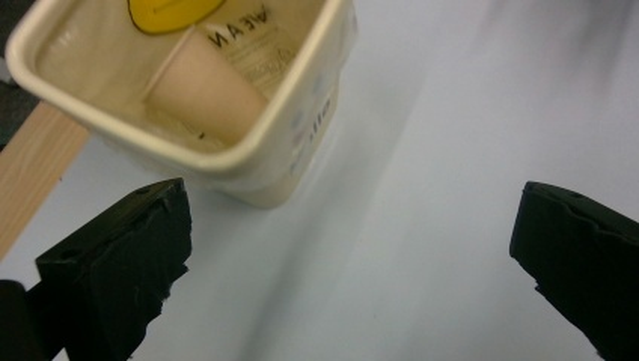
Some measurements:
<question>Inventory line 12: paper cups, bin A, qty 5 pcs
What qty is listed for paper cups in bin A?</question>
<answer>5 pcs</answer>
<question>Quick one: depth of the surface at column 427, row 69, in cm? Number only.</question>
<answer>33</answer>
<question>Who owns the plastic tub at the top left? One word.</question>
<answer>Unknown</answer>
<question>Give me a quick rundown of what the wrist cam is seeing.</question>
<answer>A cream plastic tub sits at the upper left on a white surface, with a paper cup lying inside it. Two dark gripper fingers come in from the left and right edges, with nothing between them. A strip of light wood shows at the far left.</answer>
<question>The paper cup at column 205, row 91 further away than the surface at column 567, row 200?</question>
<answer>Yes</answer>
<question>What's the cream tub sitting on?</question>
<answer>a white surface</answer>
